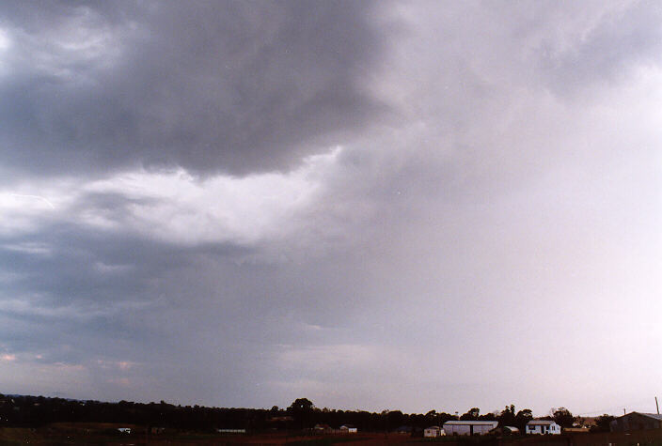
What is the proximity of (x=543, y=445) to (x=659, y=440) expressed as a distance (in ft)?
61.0

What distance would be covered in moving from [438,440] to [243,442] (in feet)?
59.4

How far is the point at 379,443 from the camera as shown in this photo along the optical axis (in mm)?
50094

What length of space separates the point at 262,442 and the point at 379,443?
35.2 feet

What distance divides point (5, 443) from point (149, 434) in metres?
29.9

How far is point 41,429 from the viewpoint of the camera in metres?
79.1

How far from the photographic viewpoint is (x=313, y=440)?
73000 millimetres

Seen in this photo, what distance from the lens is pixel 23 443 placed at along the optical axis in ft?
149

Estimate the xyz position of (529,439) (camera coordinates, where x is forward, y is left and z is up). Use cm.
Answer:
(4488, -1638, -1789)

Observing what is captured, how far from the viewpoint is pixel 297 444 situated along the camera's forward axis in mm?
60938

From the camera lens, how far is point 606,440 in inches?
1923

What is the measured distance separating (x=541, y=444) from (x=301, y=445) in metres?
27.7

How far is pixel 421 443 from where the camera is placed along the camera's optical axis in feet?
148

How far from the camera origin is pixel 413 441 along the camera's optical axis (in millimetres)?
47281

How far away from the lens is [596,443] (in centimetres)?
4791

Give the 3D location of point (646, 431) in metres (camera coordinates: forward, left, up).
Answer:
(60.78, -35.19, -23.29)

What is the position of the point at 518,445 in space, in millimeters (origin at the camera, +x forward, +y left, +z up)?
(42125, -14504, -17230)

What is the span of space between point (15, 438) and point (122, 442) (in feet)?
35.6
